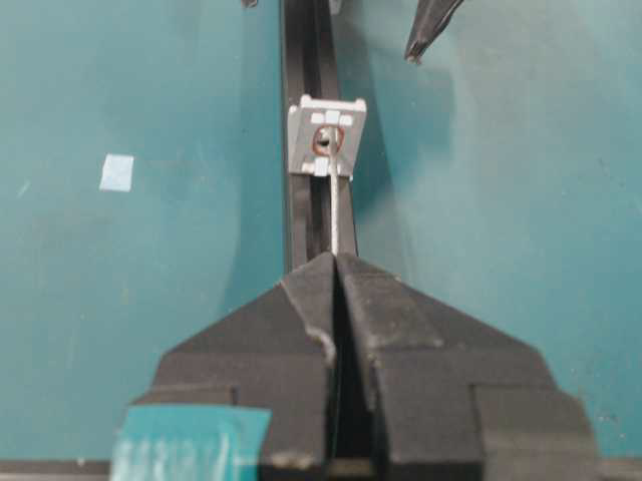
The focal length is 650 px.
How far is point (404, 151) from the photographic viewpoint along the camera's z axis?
0.276 metres

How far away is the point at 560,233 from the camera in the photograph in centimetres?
26.0

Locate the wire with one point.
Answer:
[333,205]

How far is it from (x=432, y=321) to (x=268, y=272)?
0.436ft

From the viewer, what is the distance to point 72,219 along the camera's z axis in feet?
0.743

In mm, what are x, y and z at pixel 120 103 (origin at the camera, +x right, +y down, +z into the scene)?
(-80, -60, 267)

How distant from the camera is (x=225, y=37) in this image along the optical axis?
1.006ft

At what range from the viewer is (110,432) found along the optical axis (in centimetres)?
18.3

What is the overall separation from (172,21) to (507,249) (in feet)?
0.614

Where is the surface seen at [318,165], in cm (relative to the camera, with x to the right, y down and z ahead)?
(0.0, -2.6, 20.2)

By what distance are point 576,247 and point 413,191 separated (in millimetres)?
67

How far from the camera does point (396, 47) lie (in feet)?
1.063

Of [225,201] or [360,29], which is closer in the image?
[225,201]

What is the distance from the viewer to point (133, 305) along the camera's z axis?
0.686ft

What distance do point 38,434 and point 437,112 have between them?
210 mm

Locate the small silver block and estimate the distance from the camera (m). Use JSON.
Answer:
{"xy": [327, 137], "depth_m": 0.194}

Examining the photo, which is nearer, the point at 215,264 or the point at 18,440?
the point at 18,440

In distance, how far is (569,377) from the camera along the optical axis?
218mm

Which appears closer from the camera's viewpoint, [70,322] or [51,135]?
[70,322]
